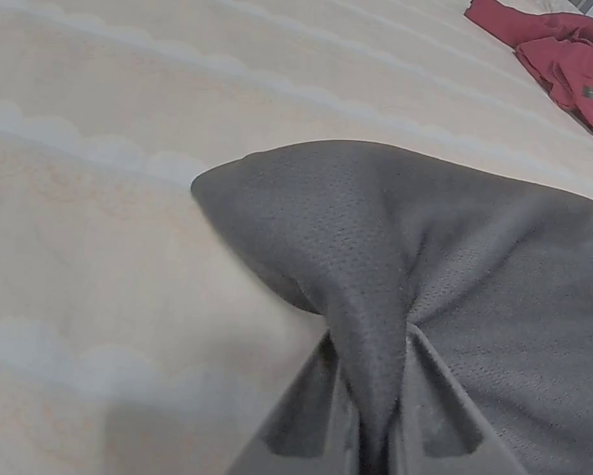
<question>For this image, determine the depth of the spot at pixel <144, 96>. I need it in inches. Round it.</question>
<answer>6</answer>
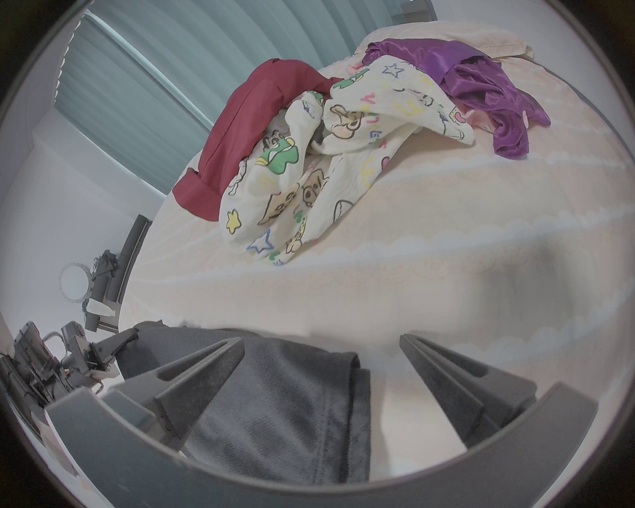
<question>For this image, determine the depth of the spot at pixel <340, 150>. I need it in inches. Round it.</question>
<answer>6</answer>
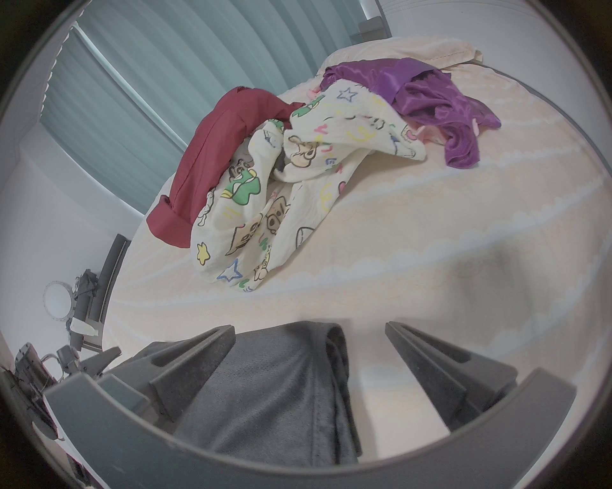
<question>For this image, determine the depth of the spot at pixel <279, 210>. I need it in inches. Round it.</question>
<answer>7</answer>
